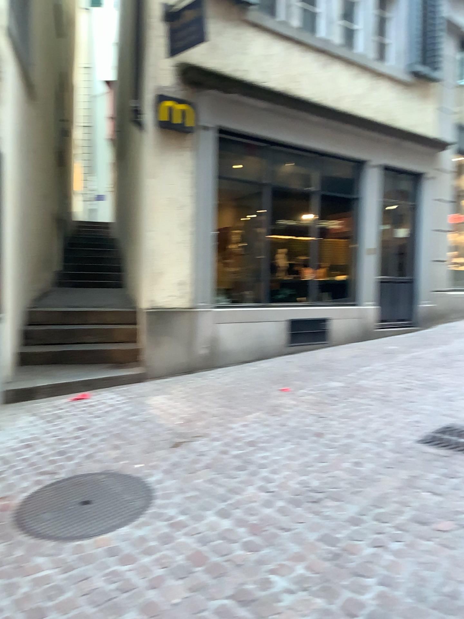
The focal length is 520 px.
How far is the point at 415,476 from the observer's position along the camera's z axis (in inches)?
115

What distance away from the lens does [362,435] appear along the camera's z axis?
11.7 feet

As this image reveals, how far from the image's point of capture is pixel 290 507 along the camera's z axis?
262cm

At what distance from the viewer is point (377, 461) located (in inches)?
123

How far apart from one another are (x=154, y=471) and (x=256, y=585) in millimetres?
1207

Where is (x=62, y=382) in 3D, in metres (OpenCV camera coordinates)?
(-1.59, 0.75, 4.87)

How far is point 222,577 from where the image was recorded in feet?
6.90

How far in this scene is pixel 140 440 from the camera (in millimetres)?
3604

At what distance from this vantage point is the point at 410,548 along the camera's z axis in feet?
7.23

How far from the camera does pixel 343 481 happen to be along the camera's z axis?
2.89 meters

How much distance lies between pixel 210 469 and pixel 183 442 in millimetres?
473

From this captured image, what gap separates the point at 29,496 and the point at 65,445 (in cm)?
70

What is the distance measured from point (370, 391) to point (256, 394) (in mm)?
1007

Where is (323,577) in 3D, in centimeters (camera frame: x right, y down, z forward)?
(37, 110, 206)

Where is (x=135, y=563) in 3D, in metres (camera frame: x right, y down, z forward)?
(-0.41, 1.12, 2.22)

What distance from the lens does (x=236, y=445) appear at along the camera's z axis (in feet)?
11.4

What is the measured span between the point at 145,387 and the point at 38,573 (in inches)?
109
